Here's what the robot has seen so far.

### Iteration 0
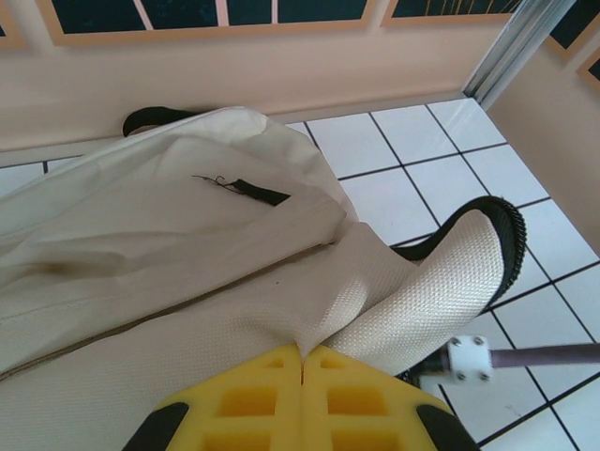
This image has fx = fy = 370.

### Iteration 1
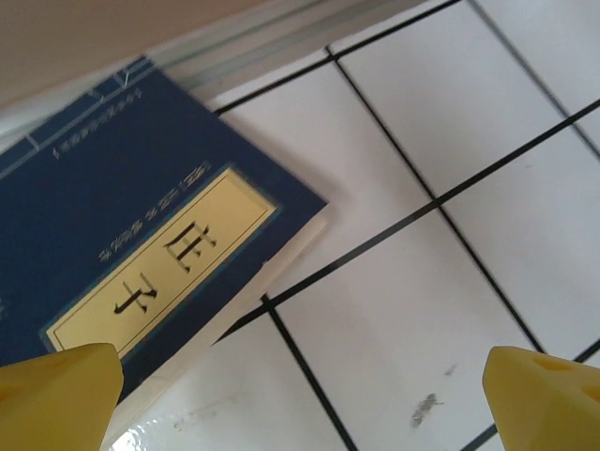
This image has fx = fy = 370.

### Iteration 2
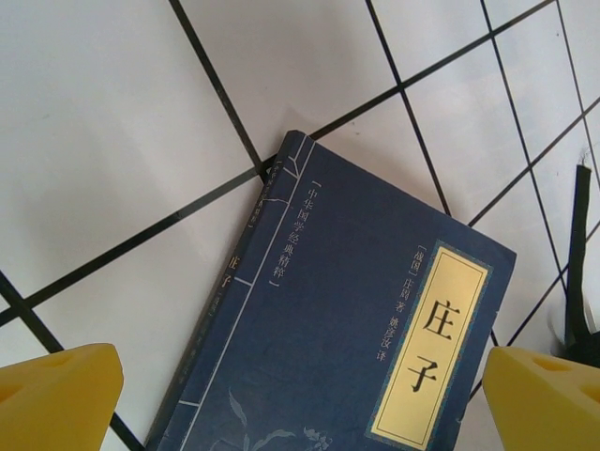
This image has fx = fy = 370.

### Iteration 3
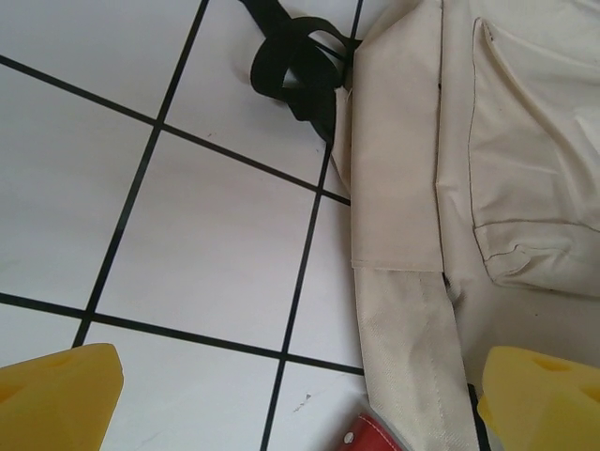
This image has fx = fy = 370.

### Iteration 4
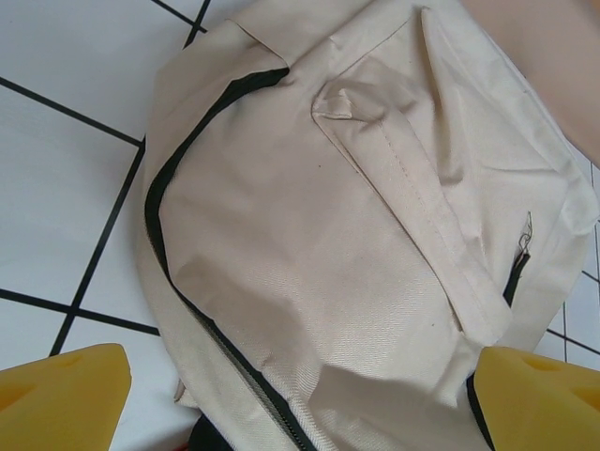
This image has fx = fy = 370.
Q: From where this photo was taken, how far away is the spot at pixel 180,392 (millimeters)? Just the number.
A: 207
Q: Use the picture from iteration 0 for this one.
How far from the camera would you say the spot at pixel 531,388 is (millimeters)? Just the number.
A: 363
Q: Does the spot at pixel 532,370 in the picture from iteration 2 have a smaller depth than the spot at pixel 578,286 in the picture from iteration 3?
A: Yep
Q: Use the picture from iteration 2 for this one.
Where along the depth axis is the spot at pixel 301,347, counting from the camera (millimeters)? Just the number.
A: 157
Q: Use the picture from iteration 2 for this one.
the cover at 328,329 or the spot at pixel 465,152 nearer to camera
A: cover at 328,329
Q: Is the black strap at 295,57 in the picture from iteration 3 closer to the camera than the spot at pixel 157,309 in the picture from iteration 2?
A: Nope
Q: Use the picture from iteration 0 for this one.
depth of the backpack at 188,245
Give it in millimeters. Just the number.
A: 326
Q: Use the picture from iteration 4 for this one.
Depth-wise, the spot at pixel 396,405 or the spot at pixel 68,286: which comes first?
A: spot at pixel 68,286
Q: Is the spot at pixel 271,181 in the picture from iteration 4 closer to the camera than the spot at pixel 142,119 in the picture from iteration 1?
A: Nope
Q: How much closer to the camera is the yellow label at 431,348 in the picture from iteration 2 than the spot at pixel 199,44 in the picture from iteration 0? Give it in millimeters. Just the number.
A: 201
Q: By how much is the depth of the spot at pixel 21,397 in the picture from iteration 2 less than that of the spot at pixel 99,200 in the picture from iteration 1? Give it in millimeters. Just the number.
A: 92
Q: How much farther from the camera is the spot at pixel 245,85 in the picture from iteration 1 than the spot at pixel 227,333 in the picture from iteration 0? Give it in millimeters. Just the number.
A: 93
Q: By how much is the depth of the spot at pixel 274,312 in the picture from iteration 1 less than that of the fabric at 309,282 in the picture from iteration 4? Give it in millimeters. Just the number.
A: 44
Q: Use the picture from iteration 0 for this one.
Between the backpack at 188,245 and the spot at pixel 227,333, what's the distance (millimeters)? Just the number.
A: 232
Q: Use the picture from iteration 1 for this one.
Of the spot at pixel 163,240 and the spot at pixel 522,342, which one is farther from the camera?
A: spot at pixel 522,342
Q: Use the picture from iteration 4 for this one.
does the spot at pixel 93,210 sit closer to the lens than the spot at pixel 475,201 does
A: Yep
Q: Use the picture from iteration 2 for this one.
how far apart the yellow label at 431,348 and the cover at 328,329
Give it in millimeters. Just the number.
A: 55
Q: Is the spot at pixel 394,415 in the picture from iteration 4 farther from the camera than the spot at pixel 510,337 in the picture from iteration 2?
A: Nope
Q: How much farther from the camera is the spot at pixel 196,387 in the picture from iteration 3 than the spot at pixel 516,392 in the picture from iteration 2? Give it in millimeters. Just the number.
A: 100
